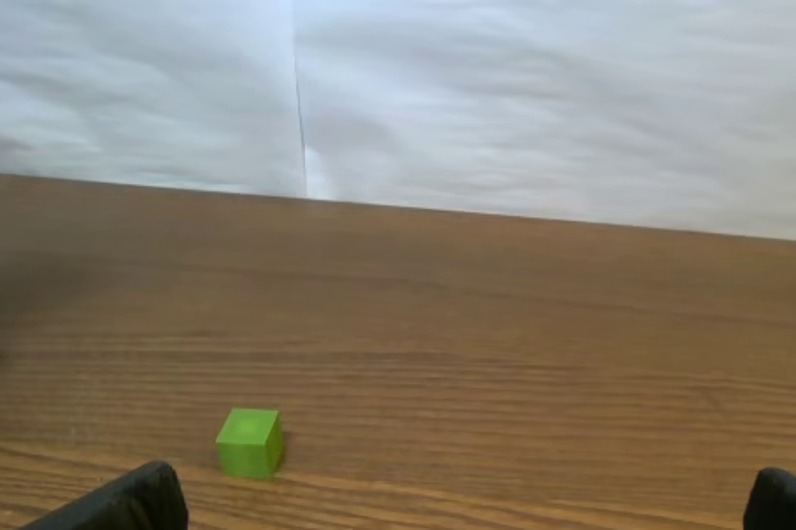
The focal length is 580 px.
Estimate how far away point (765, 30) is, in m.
0.511
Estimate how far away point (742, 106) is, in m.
0.549
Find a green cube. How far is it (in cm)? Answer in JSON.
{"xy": [248, 441], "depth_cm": 30.5}
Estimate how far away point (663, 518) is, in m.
0.307
